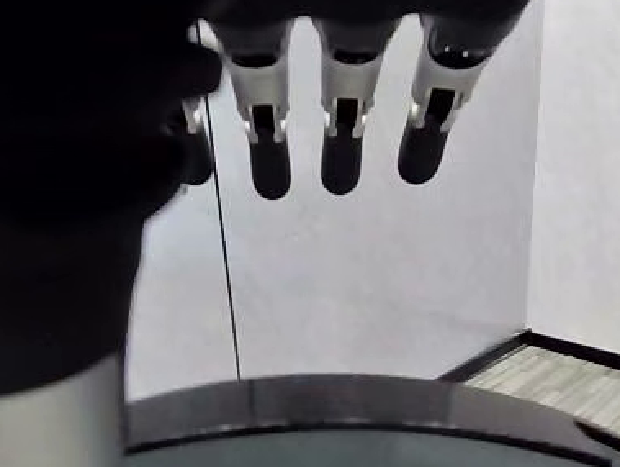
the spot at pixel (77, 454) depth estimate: 7 centimetres.
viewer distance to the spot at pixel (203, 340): 74 centimetres.
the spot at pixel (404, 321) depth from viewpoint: 102 centimetres.
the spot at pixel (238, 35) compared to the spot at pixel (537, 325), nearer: The spot at pixel (238, 35).
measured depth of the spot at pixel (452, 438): 11 centimetres.
